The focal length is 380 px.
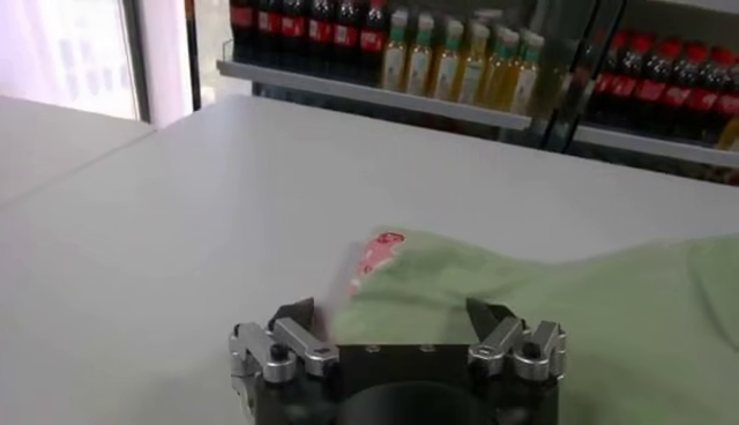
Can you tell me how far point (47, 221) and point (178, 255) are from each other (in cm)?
10.1

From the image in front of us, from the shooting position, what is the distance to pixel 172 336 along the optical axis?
8.00 inches

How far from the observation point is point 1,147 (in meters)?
0.337

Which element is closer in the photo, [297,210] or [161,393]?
[161,393]

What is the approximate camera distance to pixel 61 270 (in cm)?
23.0

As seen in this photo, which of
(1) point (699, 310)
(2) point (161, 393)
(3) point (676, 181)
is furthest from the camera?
(3) point (676, 181)

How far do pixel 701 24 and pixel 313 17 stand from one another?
1.199 metres

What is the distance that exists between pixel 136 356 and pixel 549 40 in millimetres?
1126

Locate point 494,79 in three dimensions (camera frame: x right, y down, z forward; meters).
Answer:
(0.337, -0.375, 1.022)

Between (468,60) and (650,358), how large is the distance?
3.023ft

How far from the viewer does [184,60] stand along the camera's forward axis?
5.531ft

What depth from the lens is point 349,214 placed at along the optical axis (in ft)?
1.101

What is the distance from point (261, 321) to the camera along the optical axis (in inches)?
8.70

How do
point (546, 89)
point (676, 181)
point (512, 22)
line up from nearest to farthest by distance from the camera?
point (676, 181) → point (546, 89) → point (512, 22)

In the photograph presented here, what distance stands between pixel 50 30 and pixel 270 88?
120.5 cm

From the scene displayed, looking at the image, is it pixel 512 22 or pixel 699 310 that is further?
pixel 512 22

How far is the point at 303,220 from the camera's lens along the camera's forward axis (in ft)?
1.037

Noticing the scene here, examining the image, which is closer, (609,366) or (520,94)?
(609,366)

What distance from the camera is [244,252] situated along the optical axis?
270 mm

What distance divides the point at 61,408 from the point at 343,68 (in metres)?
1.021

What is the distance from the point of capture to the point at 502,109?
105.2cm

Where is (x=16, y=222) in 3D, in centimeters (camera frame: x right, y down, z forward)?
(-24.3, 0.3, 26.0)

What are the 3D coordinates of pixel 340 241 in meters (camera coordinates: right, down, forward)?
(-0.023, 0.018, 0.299)
